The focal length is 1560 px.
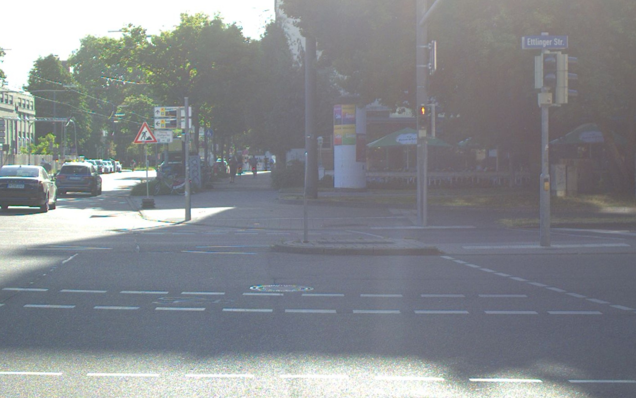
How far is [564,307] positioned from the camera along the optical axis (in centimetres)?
1722

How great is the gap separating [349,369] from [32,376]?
7.94 feet

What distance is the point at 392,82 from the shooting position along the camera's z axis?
4560 centimetres

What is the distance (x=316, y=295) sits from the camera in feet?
60.1

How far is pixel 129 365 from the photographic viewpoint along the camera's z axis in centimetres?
1196

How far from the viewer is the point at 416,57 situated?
150 feet

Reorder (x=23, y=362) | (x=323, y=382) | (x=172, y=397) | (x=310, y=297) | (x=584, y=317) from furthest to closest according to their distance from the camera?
(x=310, y=297), (x=584, y=317), (x=23, y=362), (x=323, y=382), (x=172, y=397)

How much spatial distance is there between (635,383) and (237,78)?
65.3 meters

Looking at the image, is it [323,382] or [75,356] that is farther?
[75,356]

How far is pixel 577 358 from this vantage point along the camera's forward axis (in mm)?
13178

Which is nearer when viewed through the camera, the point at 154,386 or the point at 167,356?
the point at 154,386

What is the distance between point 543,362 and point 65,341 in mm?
4115

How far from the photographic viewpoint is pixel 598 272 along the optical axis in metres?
21.3

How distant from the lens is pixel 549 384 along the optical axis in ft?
37.7

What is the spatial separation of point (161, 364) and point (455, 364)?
7.71 ft

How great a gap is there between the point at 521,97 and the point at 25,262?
27.5 m

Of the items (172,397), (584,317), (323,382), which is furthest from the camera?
(584,317)

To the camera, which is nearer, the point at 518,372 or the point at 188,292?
the point at 518,372

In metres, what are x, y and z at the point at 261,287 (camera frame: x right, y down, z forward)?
(-0.70, 1.08, 19.16)

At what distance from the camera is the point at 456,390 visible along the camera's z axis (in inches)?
436

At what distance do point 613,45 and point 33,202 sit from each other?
18132 mm

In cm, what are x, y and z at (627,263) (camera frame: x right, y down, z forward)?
(449, 93, 2273)

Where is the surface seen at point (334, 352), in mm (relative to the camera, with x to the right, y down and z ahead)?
(138, 1285, 13174)
